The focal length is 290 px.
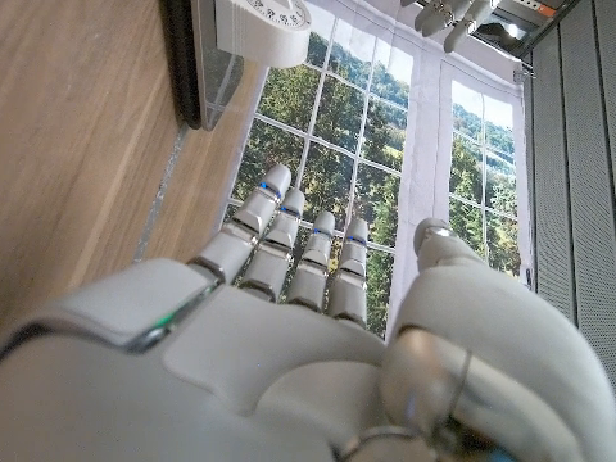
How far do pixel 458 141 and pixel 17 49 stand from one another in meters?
0.910

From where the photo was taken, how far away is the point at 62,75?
0.565ft

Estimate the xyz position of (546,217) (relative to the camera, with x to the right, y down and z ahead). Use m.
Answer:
(1.253, -0.065, 1.431)

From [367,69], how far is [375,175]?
30.6 centimetres

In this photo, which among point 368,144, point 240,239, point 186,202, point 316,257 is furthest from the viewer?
point 368,144

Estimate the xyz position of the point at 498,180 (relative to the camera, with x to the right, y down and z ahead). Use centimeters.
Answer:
(56.6, -13.8, 82.1)

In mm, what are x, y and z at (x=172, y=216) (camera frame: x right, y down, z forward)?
(-167, -16, 370)

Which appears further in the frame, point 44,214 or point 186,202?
point 186,202

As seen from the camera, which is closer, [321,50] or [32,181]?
[32,181]

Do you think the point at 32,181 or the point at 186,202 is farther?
the point at 186,202

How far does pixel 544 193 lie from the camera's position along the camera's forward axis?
4.845ft

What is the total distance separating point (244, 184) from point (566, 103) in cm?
190.3

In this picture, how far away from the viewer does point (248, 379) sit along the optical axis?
0.198ft

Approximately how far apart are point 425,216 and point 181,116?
591 mm

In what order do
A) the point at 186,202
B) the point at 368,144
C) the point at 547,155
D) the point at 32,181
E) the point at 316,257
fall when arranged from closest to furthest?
the point at 316,257 < the point at 32,181 < the point at 186,202 < the point at 368,144 < the point at 547,155

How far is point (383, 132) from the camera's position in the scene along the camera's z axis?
76.3 centimetres

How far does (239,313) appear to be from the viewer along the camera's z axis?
0.240 ft

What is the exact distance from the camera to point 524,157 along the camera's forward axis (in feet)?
2.862

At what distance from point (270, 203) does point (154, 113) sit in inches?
7.80

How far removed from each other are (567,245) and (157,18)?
1.754 metres

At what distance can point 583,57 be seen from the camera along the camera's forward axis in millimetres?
1530

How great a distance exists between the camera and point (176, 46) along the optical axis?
271mm

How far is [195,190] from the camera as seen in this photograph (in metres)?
0.430
